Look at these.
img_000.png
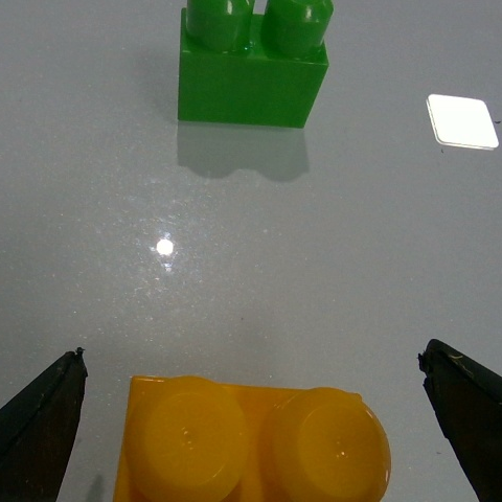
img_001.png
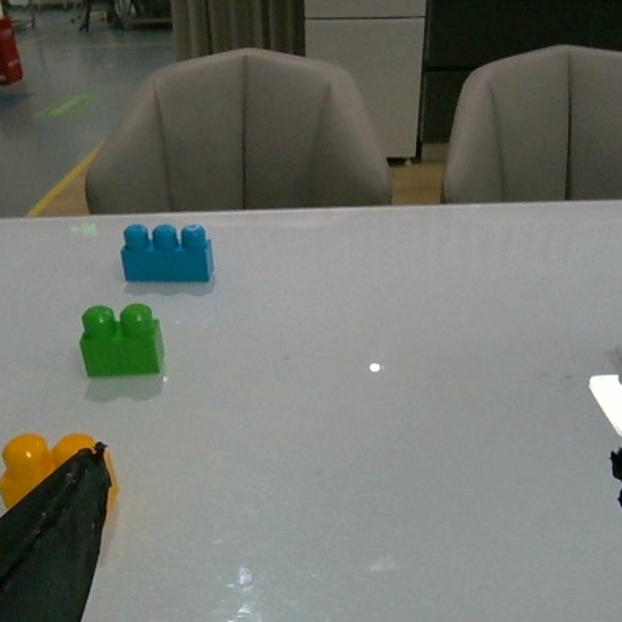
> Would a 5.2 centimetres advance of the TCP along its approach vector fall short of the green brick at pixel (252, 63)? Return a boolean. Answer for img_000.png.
True
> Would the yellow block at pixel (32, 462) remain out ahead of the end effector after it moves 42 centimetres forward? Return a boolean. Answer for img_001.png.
False
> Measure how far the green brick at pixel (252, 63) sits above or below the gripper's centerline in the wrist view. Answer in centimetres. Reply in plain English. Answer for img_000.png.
The TCP, moving up or down in the tool frame to center on the green brick at pixel (252, 63), needs to go 5.3 centimetres up.
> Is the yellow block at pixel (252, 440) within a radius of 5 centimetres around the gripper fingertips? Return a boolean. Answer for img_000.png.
True
